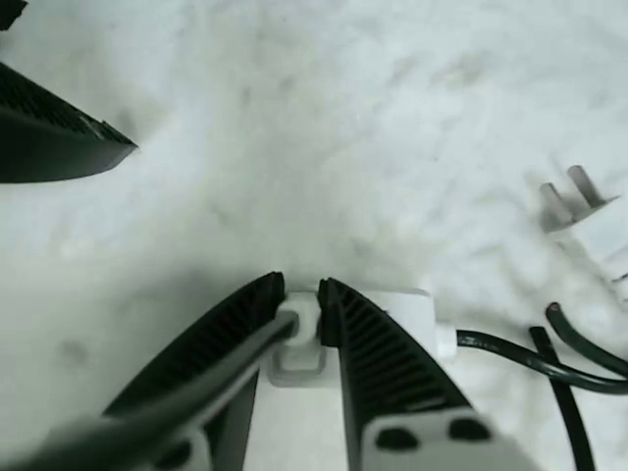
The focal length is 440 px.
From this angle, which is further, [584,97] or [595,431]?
[584,97]

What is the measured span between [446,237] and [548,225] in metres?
0.036

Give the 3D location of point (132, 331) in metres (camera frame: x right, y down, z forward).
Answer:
(-0.060, 0.030, 0.139)

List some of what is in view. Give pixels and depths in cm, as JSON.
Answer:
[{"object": "loose two-prong plug", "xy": [605, 233], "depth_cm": 14.9}, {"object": "white plug", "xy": [305, 316], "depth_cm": 12.7}]

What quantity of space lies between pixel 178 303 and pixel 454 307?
0.294 feet

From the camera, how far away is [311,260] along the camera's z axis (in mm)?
147

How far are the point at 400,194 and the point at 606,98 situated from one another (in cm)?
8.8

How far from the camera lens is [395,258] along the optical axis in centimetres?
14.8

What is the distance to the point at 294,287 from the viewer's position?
144 mm

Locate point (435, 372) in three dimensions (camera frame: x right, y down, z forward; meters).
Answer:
(0.024, 0.029, 0.094)

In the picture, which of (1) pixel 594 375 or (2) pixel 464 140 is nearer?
(1) pixel 594 375

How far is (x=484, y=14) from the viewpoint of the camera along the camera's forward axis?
6.73 inches

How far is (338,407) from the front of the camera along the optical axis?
5.38 inches

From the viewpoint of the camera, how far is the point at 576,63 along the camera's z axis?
0.551 ft

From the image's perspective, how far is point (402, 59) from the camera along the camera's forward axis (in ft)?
0.541

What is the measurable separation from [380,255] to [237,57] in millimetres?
89

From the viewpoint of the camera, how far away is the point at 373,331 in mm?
111
